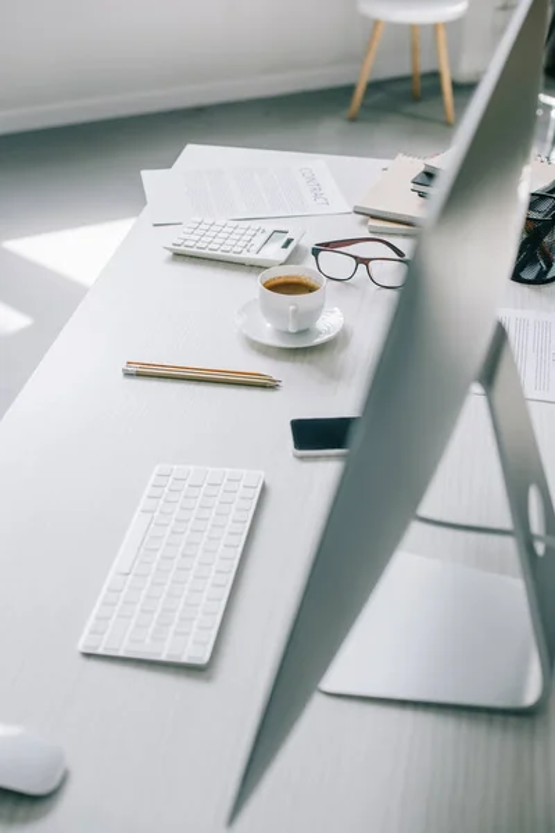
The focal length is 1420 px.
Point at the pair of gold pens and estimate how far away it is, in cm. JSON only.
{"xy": [199, 374], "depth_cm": 171.2}
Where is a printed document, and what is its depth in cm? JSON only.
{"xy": [242, 193], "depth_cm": 216.7}
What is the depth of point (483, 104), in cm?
108.9
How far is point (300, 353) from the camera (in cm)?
176.9
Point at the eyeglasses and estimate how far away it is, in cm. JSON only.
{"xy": [351, 263], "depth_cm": 197.0}
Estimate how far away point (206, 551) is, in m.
1.471
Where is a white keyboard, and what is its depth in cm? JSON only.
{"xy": [175, 567], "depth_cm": 145.5}
